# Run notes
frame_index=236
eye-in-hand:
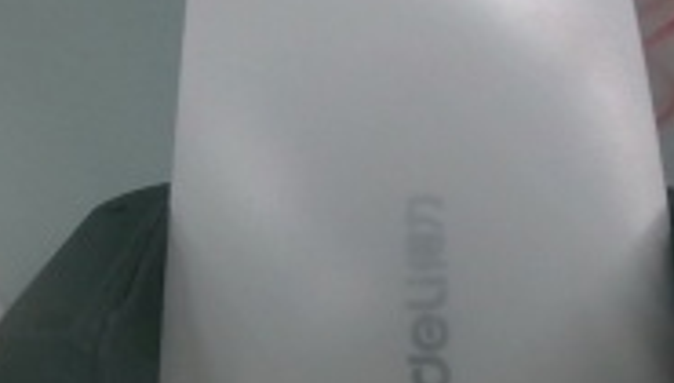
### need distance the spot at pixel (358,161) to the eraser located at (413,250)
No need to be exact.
1 centimetre

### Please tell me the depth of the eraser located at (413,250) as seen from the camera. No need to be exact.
8 centimetres

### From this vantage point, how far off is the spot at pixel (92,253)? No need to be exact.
8 centimetres

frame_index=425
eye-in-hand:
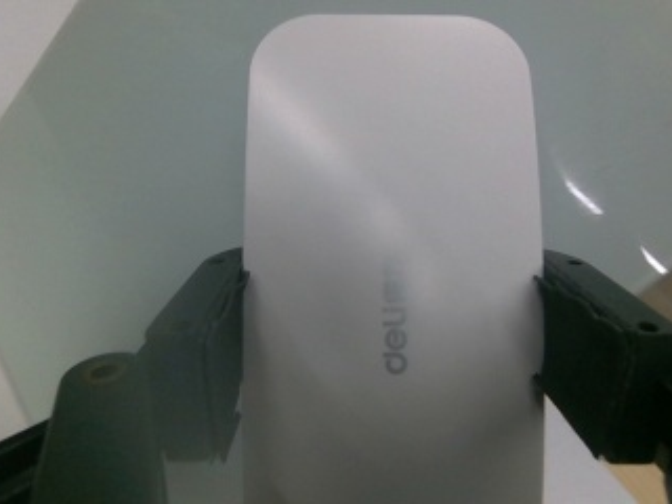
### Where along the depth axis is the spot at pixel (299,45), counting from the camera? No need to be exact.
10 centimetres

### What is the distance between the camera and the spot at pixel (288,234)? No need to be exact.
9 centimetres

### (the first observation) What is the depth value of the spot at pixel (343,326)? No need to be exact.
8 centimetres

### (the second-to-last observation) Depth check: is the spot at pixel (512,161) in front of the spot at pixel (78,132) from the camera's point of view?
yep

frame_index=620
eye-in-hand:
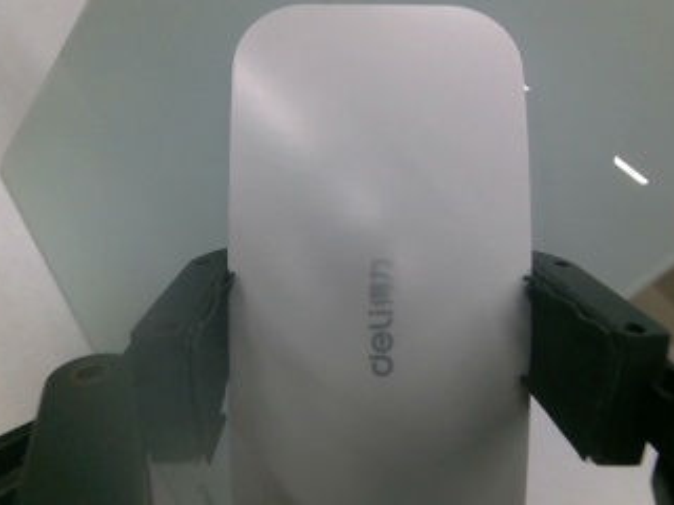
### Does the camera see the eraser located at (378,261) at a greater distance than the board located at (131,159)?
nope

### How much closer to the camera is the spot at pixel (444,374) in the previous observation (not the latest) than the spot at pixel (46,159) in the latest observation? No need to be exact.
12 centimetres

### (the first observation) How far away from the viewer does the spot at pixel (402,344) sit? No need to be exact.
8 centimetres

